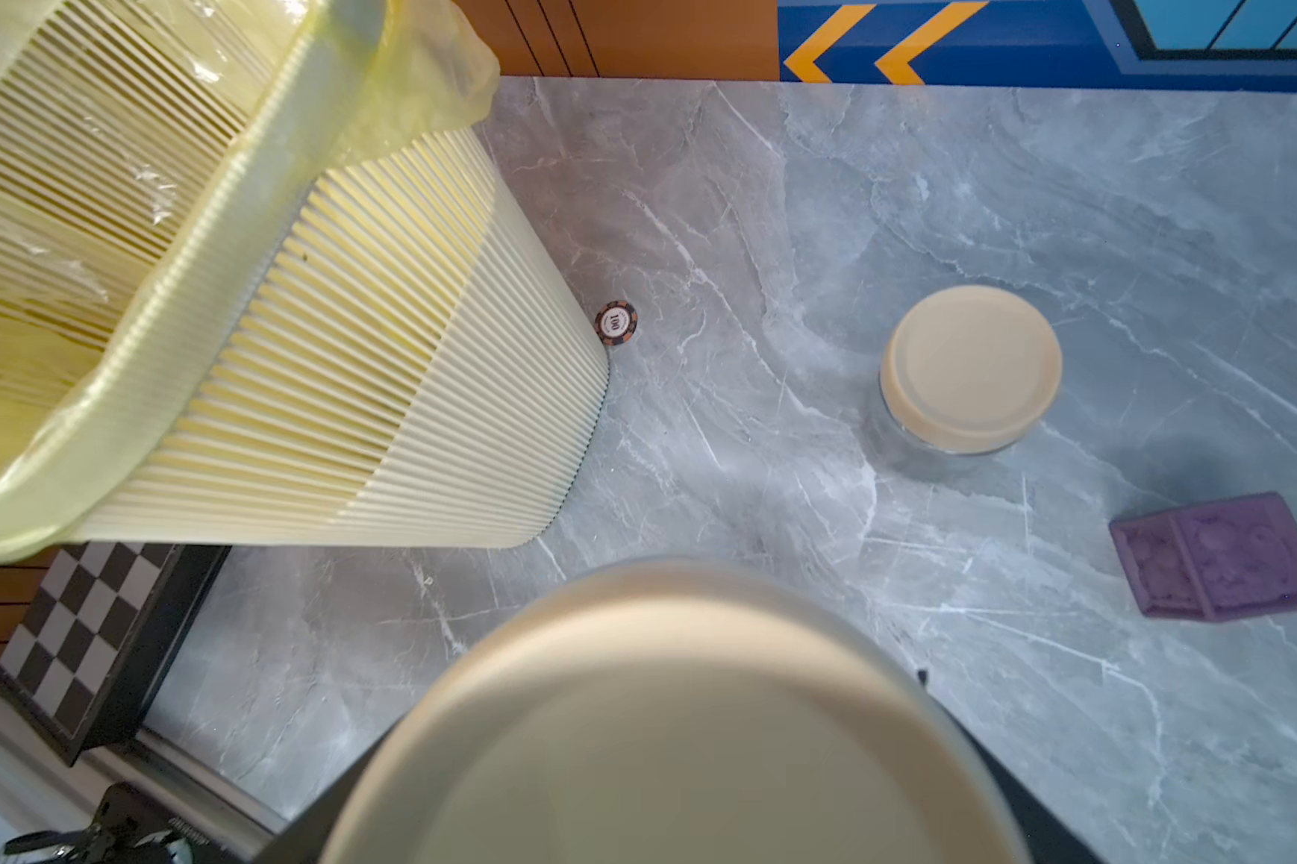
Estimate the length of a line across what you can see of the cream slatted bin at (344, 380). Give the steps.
True size ≈ 17.4 cm
Edge pixels: (280, 62), (292, 542)
Size in pixels = sqrt((292 - 280)^2 + (542 - 62)^2) = 480 px
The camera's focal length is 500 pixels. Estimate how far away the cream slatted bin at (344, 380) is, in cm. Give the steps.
Distance = focal length * true size / size in pixels = 500 * 17.4 / 480 = 18.1 cm
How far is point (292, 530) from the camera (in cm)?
21.8
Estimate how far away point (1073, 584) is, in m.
0.320
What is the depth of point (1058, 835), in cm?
6.3
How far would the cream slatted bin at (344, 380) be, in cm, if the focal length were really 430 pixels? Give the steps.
Distance = focal length * true size / size in pixels = 430 * 17.4 / 480 = 15.6 cm
